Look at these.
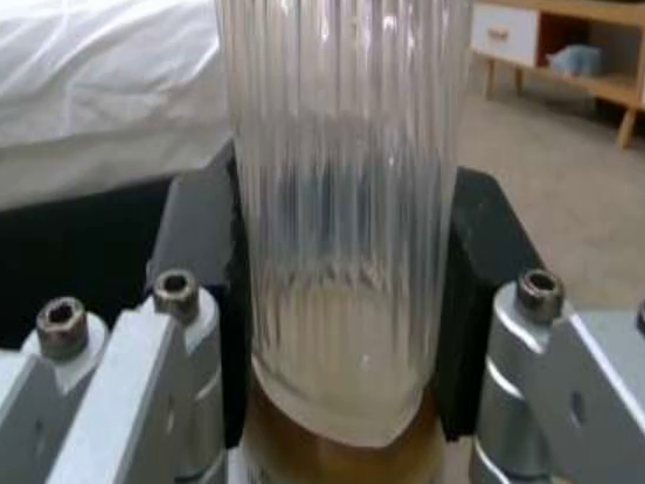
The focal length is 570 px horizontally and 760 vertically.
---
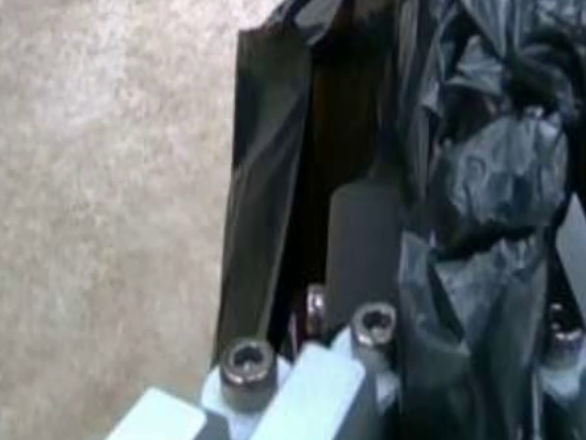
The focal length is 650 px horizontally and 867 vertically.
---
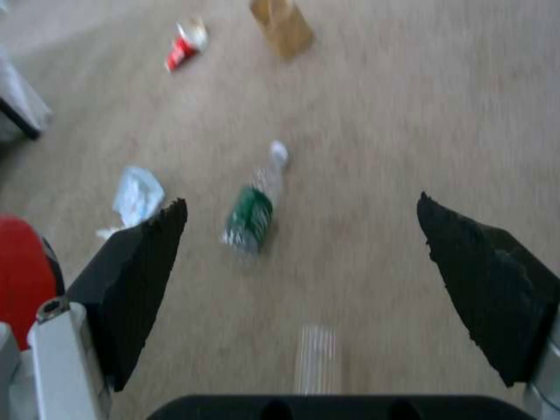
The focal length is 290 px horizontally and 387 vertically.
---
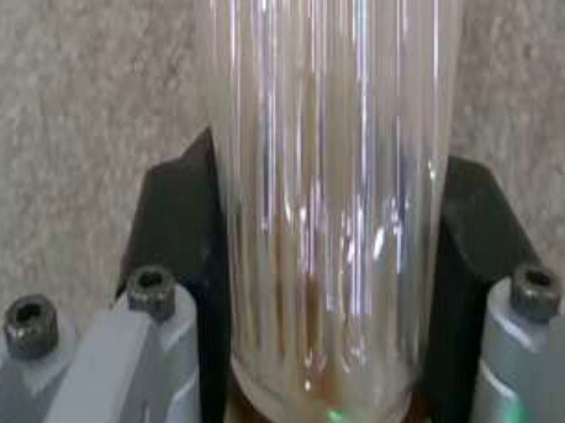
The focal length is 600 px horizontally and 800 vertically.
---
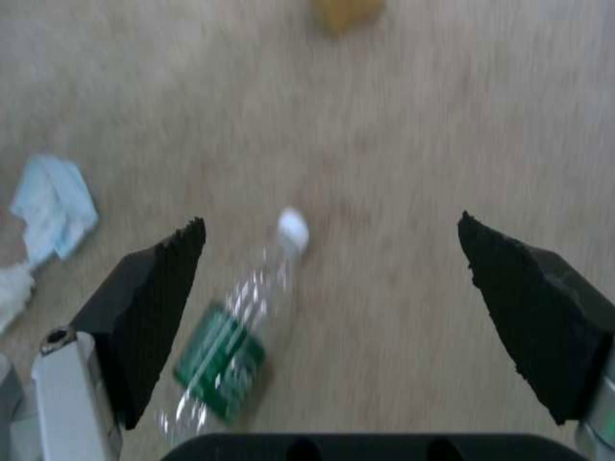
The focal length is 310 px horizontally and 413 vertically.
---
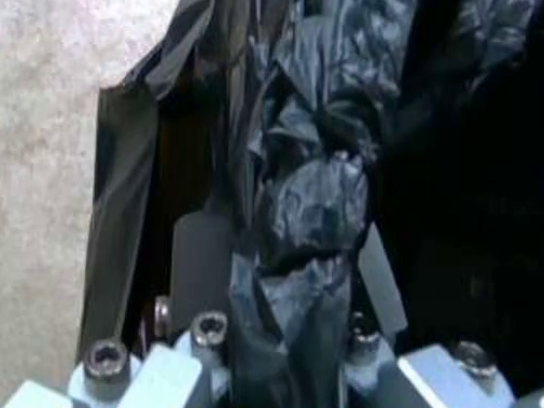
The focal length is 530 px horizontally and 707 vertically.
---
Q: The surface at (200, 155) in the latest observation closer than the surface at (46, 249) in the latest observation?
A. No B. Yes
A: B
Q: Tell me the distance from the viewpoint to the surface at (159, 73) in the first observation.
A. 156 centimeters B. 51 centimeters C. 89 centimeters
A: C
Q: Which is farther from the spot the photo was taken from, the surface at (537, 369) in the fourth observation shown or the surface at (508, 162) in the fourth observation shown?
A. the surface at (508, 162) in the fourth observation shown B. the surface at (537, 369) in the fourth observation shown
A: A
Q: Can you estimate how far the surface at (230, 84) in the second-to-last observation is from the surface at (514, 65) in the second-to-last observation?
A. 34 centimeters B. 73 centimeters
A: A
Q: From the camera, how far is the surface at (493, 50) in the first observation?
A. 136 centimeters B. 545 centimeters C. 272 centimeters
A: C
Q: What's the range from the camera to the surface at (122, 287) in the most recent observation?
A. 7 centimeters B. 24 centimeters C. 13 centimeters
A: C
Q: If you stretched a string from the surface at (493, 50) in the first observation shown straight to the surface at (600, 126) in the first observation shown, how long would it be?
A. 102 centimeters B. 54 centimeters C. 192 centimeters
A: B
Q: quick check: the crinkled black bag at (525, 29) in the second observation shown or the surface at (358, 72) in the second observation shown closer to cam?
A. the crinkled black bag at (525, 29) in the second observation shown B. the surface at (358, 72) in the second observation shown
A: A
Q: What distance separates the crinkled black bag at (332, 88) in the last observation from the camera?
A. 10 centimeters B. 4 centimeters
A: A
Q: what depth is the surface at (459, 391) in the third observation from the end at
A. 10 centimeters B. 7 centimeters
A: A
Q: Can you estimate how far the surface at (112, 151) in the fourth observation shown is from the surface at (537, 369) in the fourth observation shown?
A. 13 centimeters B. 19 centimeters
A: A
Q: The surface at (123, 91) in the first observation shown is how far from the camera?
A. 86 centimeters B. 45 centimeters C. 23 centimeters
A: A
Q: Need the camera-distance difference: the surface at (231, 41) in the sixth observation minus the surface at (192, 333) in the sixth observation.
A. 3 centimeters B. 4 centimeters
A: A
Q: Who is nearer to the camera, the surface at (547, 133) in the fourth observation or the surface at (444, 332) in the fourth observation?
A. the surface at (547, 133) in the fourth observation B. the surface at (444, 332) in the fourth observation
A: B
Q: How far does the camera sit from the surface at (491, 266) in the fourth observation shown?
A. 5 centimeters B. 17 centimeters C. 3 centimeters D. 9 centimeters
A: D
